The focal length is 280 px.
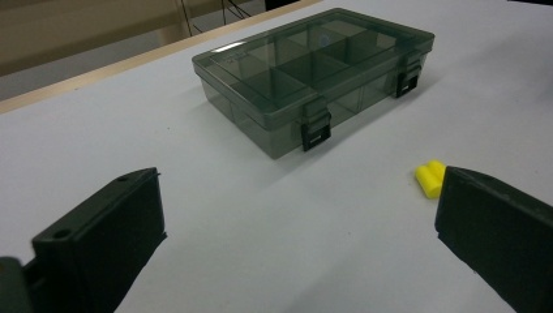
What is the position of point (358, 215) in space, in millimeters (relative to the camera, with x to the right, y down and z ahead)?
(54, 39, 185)

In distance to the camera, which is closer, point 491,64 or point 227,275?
point 227,275

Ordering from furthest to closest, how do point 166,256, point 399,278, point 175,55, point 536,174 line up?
point 175,55
point 536,174
point 166,256
point 399,278

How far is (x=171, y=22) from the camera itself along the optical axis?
1602 millimetres

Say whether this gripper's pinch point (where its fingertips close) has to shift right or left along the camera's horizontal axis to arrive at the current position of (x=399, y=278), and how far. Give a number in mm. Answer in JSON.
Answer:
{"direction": "right", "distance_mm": 58}

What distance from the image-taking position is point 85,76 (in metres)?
0.42

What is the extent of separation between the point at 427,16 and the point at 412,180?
0.37m

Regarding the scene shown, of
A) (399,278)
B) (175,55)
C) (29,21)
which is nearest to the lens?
(399,278)

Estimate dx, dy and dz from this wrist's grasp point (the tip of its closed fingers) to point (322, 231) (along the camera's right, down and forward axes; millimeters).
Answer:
(20, 41, 66)

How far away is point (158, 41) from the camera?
214.6 cm

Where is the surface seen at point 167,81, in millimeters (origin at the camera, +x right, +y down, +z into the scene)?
(-131, -91, 344)

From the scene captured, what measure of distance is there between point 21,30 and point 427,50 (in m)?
1.64

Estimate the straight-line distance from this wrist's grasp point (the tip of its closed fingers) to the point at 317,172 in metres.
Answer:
0.11

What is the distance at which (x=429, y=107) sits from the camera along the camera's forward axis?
0.878ft

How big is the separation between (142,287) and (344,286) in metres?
0.11

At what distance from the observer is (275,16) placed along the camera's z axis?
555 mm

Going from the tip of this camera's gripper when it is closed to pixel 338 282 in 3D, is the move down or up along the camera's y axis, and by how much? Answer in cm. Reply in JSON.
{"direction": "down", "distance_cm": 6.3}

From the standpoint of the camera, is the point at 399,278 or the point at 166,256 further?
the point at 166,256

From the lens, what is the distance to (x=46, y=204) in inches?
8.36

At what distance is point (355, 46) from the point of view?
28.8 centimetres

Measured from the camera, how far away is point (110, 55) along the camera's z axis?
196.2cm

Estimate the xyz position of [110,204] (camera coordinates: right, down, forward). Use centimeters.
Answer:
(-3.8, 1.1, 6.4)

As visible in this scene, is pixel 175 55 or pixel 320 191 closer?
pixel 320 191

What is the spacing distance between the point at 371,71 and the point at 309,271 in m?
0.17

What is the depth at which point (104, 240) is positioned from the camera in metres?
0.06

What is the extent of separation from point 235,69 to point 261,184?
0.476 feet

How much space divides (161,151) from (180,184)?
0.158 ft
